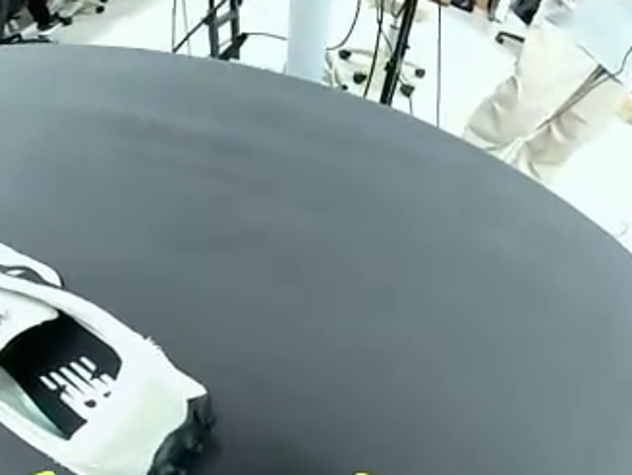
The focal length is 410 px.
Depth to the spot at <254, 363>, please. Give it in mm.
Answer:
261 mm
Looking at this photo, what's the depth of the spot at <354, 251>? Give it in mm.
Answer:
329 mm
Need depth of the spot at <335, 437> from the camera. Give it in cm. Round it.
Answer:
24 cm
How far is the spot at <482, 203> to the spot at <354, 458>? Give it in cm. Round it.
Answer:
28 cm
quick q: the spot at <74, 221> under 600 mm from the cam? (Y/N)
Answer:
Y
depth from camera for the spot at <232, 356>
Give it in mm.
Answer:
262 mm
